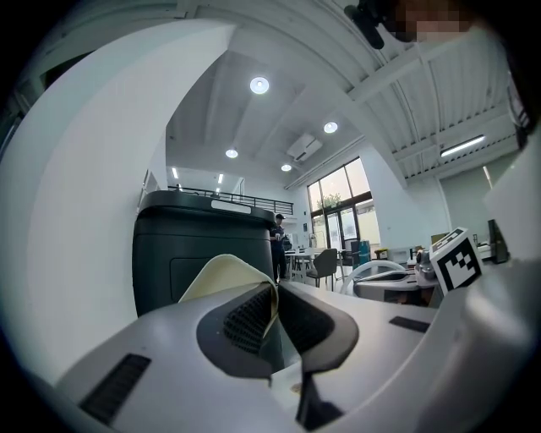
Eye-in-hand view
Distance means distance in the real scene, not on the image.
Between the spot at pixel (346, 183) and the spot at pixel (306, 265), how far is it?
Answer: About 14.6 ft.
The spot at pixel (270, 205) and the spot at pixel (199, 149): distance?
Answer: About 14.0 ft.
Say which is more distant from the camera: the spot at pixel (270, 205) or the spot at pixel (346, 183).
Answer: The spot at pixel (270, 205).
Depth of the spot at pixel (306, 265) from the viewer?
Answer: About 6.6 ft.
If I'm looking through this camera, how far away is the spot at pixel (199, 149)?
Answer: About 15.4 ft.
